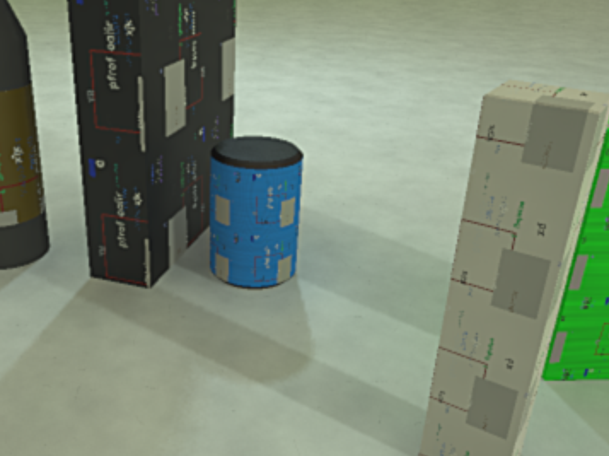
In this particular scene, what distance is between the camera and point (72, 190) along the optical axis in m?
0.71

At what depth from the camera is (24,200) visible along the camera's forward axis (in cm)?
53.0

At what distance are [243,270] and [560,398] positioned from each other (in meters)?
0.24

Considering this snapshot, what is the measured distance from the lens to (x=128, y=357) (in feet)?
1.45

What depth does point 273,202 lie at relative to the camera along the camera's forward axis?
1.664 ft

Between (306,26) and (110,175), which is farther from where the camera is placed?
(306,26)

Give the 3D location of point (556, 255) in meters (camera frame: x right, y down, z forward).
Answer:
(0.110, 0.012, 0.301)

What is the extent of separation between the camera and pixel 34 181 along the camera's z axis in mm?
536

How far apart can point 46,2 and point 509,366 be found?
7.684 ft

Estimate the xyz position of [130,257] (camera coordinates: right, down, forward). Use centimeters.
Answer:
(-14.0, 2.3, 51.9)

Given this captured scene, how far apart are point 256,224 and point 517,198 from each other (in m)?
0.25

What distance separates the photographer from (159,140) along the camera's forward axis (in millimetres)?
501

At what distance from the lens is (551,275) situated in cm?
30.5

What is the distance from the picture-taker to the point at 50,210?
0.66 meters

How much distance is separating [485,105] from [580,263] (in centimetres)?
17.2
